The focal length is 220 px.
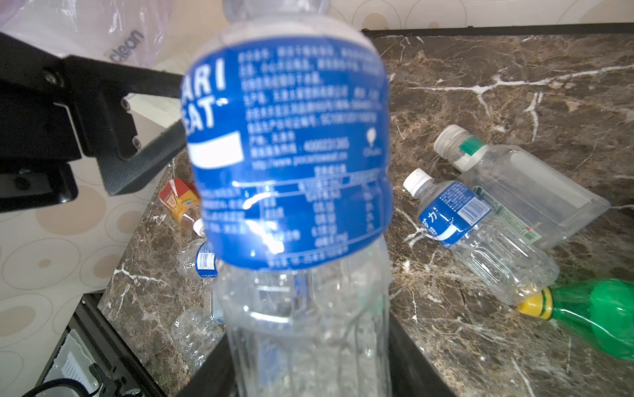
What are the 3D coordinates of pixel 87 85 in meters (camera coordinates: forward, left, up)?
(0.114, 0.118, 0.053)

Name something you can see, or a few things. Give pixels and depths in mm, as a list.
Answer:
- blue wrap label [291,155]: 45 mm

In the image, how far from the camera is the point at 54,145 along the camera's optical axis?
0.111 m

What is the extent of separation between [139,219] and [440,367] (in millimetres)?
709

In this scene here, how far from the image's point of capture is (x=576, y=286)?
213mm

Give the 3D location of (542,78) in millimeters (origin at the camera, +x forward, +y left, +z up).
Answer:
(303, -310, 150)

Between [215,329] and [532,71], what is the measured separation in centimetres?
58.1

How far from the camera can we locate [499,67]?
328 millimetres

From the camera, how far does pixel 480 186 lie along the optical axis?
25.3 centimetres

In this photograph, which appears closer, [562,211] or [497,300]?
[562,211]

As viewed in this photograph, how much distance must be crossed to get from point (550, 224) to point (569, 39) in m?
0.276

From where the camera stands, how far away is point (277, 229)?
0.153 feet

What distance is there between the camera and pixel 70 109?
0.115 m

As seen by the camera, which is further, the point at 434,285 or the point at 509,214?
the point at 434,285

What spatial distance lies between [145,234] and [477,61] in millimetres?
721

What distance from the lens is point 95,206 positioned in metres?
0.504

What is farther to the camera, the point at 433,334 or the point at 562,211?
the point at 433,334

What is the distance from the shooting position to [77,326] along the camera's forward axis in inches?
19.75
